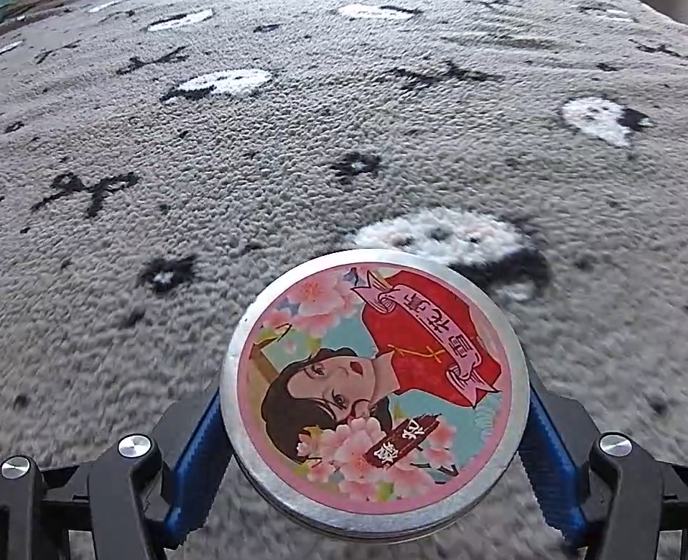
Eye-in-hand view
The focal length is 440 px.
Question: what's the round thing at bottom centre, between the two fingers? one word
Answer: Tin

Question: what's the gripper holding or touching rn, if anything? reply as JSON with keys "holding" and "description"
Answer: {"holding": true, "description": "round metal tin with an illustrated lid showing a dark-haired woman in red and pink flowers"}

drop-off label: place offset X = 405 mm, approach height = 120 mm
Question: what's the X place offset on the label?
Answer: 405 mm

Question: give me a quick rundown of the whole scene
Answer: A gripper with black and blue fingers has a round silver tin with a colourful illustrated lid between its jaws. Below and behind it is a fuzzy grey fabric surface patterned with white and black faces, dark bows and small dark flowers.

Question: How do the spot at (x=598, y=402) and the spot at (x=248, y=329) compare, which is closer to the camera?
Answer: The spot at (x=248, y=329)

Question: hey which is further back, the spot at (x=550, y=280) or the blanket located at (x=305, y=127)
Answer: The blanket located at (x=305, y=127)

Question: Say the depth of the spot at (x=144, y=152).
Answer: 0.273 m

